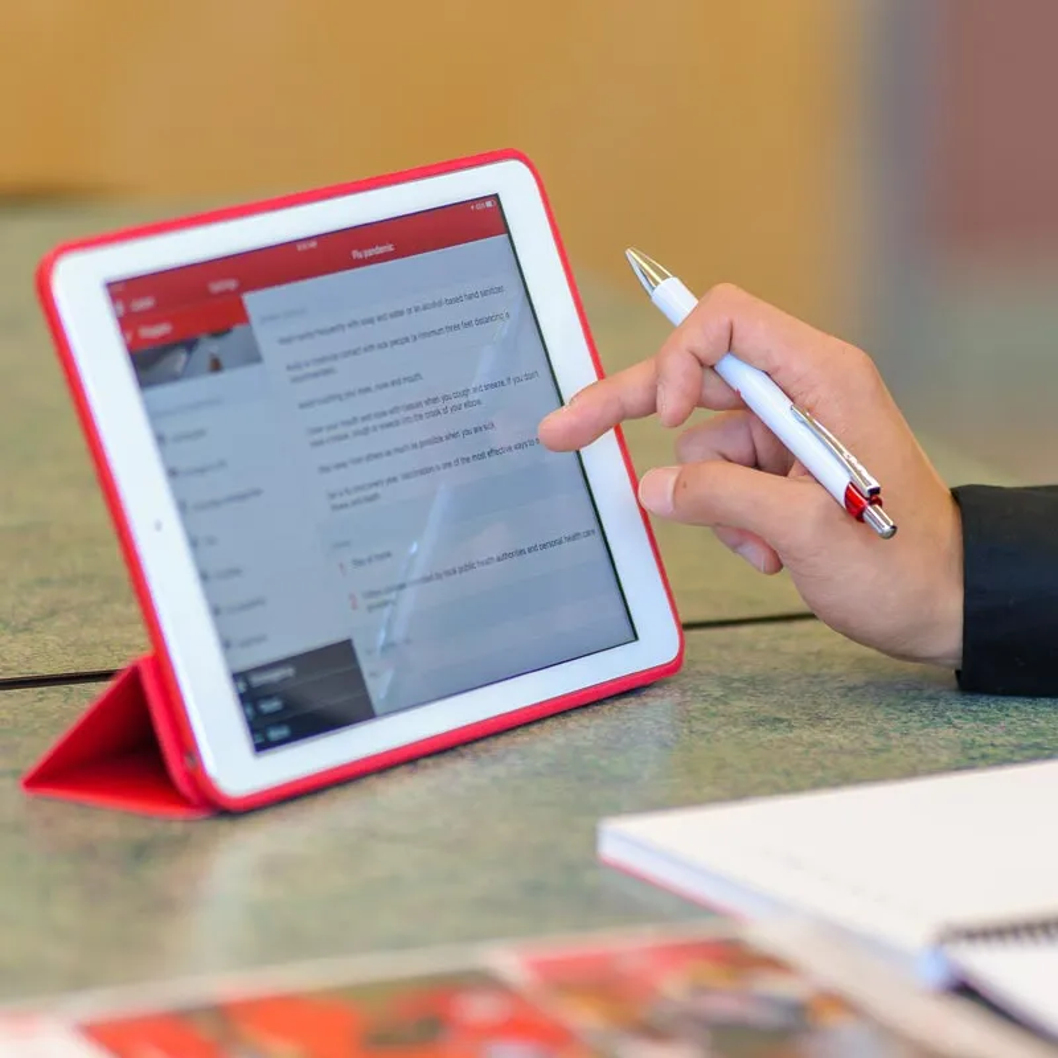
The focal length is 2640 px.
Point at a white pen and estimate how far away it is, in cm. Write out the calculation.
Position in the image: (776, 409)
Opposite edges: (626, 253), (893, 533)
Apparent span = sqrt((893 - 626)^2 + (533 - 253)^2) = 387 px
Real span ≈ 12.7 cm
Depth = focal length * real span / apparent span = 2640 * 12.7 / 387 = 86.6 cm
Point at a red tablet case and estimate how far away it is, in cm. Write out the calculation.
Position in the image: (150, 700)
Opposite edges: (144, 811), (435, 165)
Apparent span = sqrt((435 - 144)^2 + (811 - 165)^2) = 709 px
Real span ≈ 21.5 cm
Depth = focal length * real span / apparent span = 2640 * 21.5 / 709 = 80.1 cm
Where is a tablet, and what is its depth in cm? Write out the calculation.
Position in the image: (356, 475)
Opposite edges: (234, 210), (483, 729)
Apparent span = sqrt((483 - 234)^2 + (729 - 210)^2) = 576 px
Real span ≈ 18.0 cm
Depth = focal length * real span / apparent span = 2640 * 18.0 / 576 = 82.5 cm
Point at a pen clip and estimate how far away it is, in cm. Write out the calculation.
Position in the image: (840, 454)
Opposite edges: (795, 405), (877, 495)
Apparent span = sqrt((877 - 795)^2 + (495 - 405)^2) = 122 px
Real span ≈ 3.9 cm
Depth = focal length * real span / apparent span = 2640 * 3.9 / 122 = 84.4 cm
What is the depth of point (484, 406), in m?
0.86
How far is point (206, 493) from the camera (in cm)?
79.1
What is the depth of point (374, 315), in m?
0.83
